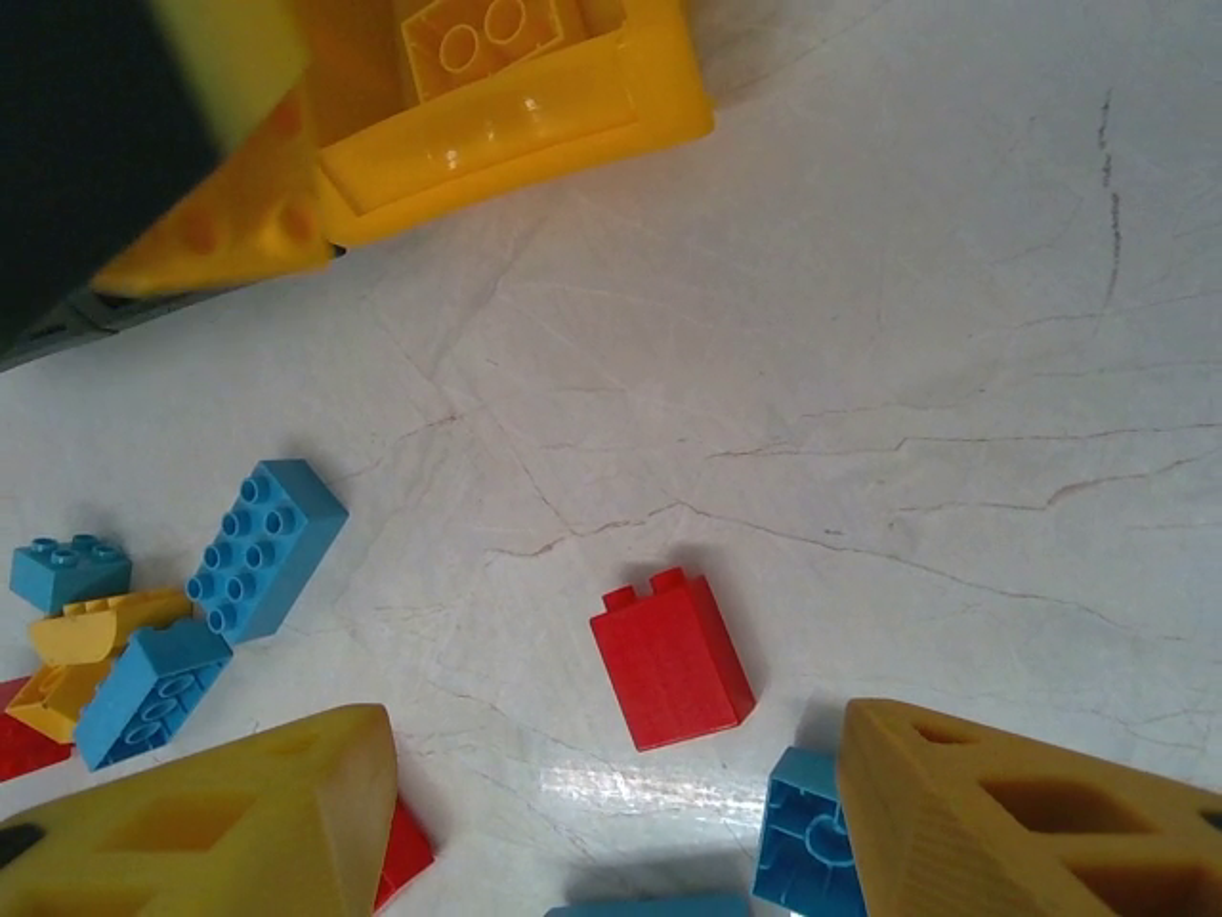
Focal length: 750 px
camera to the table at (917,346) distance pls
0.182 m
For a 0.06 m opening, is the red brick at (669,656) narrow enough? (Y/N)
Y
